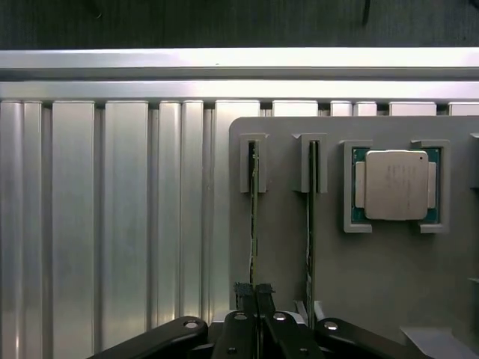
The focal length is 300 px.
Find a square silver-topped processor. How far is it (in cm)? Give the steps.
Pixel: (397, 172)
Endpoints: (395, 220), (397, 150)
Span in pixels = sqrt((397 - 395)**2 + (220 - 150)**2) = 70 px
Actual span ~ 4.3 cm
Depth = focal length * actual span / span in pixels = 300 * 4.3 / 70 = 18.4 cm
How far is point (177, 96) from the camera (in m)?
0.21
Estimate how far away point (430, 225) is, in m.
0.18
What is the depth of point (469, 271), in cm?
19.3
